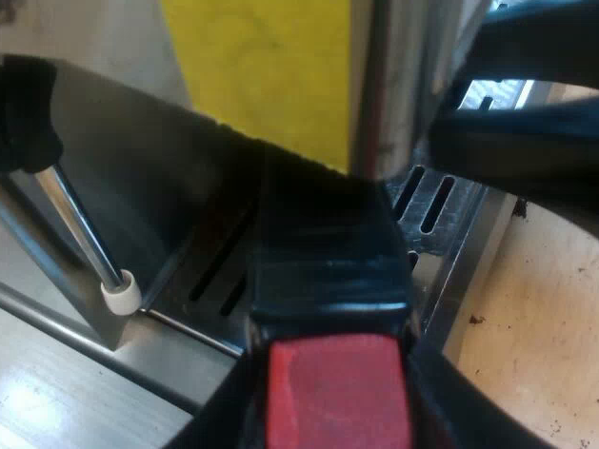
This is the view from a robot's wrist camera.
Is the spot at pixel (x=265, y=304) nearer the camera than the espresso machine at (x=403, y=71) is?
No.
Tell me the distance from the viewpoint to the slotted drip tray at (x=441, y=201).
11.2 in.
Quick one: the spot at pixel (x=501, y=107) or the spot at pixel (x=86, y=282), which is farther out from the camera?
The spot at pixel (x=501, y=107).
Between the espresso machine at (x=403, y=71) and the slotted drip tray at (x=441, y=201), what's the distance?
9.2 in.
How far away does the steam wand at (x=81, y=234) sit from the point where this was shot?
7.7 in.
